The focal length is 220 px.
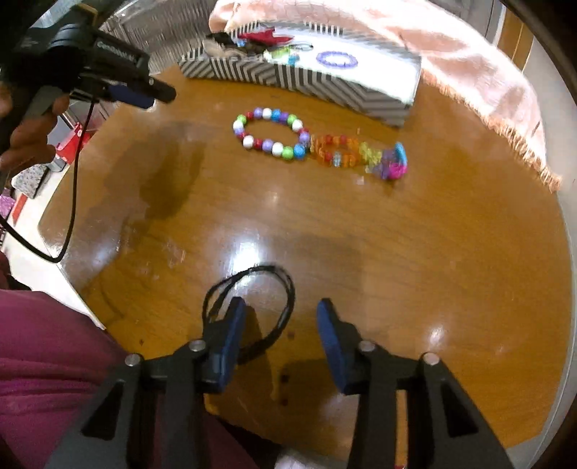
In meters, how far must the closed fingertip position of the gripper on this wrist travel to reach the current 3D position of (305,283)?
0.02

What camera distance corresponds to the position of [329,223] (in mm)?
147

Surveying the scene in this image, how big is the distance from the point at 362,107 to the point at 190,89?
0.23m

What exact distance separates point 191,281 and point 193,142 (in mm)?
137

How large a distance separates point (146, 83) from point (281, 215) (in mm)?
165

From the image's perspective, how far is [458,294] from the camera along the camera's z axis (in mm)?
121

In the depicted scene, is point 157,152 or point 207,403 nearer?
point 207,403

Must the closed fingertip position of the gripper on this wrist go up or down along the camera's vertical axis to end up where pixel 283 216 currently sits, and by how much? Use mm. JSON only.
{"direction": "up", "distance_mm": 57}

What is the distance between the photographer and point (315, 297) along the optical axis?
13.1 centimetres

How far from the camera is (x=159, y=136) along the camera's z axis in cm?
20.0

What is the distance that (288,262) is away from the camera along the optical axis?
0.458 ft

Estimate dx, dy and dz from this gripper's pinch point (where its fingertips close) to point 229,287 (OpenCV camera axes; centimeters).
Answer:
(-3.2, -1.0, 0.7)

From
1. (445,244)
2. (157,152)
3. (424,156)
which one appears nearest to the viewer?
(445,244)

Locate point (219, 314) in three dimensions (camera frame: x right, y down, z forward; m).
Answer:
(-0.038, 0.043, 0.131)

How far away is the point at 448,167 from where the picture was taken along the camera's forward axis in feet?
0.53

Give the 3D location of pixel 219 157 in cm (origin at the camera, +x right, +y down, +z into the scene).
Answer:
(-5.2, -7.8, 17.7)

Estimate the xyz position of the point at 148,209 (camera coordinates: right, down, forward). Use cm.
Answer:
(-11.2, -3.1, 16.4)

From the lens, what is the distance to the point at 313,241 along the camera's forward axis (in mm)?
143

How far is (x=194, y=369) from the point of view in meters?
0.07

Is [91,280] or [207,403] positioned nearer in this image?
[207,403]

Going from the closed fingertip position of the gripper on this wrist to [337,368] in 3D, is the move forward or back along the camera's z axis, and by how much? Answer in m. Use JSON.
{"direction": "back", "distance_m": 0.054}

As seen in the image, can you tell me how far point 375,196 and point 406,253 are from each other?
0.159 feet

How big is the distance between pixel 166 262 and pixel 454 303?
0.21 meters

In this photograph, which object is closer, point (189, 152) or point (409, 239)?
point (409, 239)

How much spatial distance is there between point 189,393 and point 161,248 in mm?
123

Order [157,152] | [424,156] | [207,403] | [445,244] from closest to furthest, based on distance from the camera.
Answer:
[207,403] < [445,244] < [424,156] < [157,152]

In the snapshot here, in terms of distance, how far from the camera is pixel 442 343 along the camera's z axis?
0.362 feet
